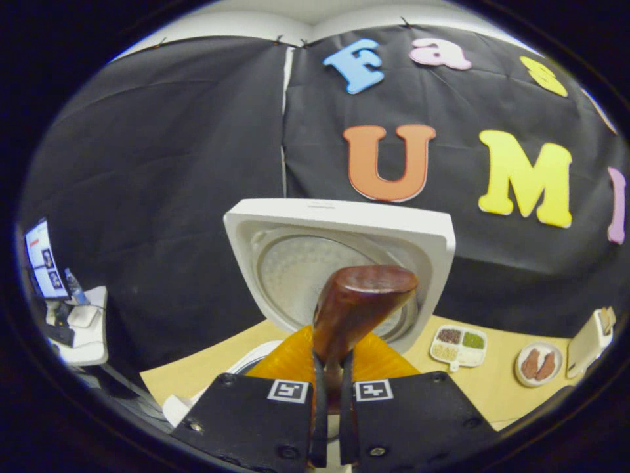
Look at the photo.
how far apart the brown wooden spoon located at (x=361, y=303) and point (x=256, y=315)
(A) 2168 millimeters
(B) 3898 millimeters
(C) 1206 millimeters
(C)
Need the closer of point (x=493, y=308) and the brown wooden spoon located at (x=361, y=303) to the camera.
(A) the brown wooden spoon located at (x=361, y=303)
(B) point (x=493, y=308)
(A)
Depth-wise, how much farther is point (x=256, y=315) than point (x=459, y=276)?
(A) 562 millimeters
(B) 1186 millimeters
(A)
